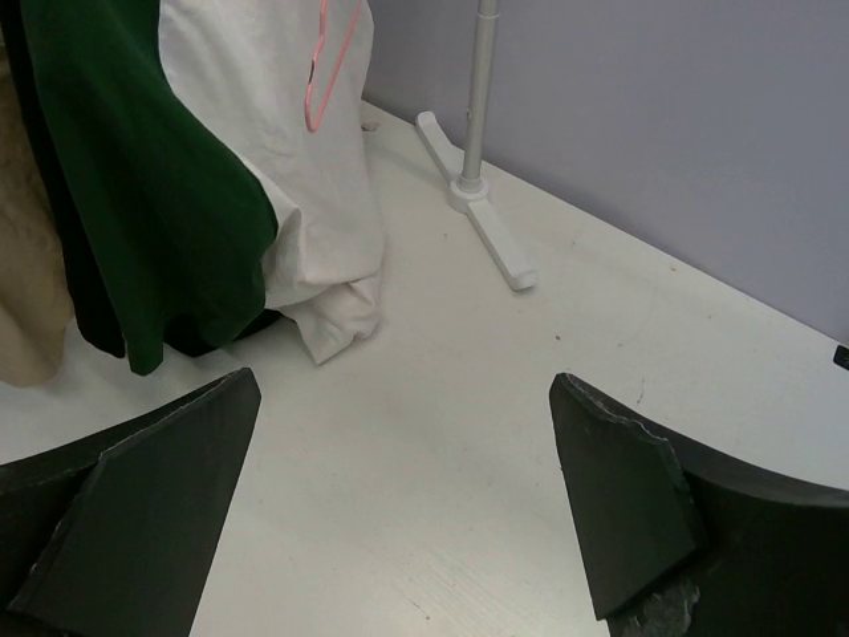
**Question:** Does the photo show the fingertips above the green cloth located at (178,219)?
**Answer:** No.

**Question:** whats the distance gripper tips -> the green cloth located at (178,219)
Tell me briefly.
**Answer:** Around 326 millimeters to the green cloth.

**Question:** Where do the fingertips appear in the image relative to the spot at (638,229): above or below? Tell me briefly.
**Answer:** The fingertips appear below the spot at (638,229) in the image.

